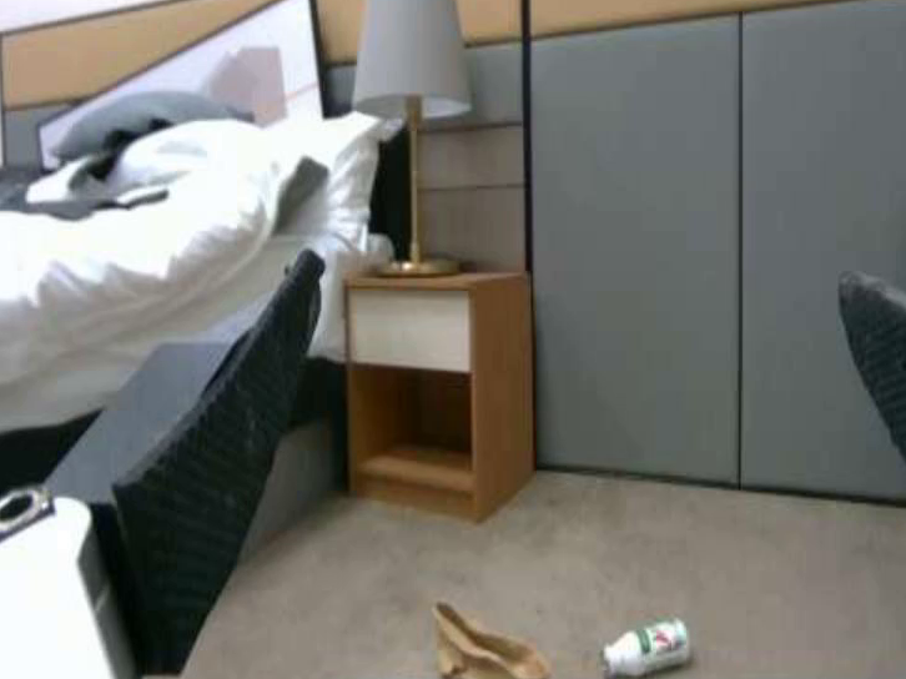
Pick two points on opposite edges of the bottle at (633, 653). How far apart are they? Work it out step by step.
Real size ≈ 12.6 cm
Edge pixels: (603, 663), (688, 637)
Size in pixels = sqrt((688 - 603)^2 + (663 - 637)^2) = 89 px
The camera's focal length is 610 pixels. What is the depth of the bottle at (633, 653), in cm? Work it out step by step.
Depth = focal length * real size / size in pixels = 610 * 12.6 / 89 = 86.4 cm
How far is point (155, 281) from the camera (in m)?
0.951
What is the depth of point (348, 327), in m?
1.440
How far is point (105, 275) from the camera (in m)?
0.877
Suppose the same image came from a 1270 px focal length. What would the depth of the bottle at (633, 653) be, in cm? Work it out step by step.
Depth = focal length * real size / size in pixels = 1270 * 12.6 / 89 = 179.8 cm
